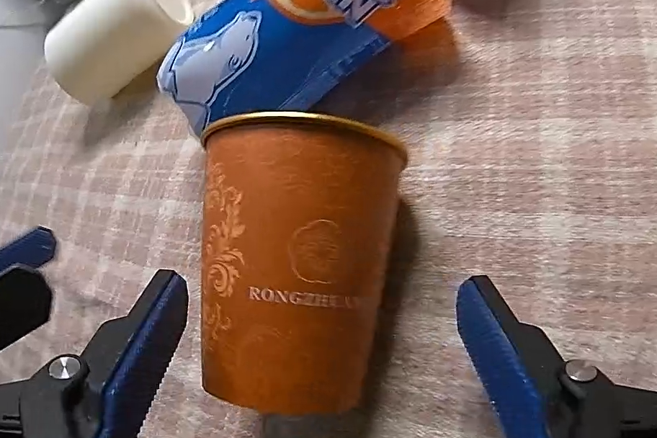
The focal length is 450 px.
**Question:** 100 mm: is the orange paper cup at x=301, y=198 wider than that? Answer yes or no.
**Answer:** No

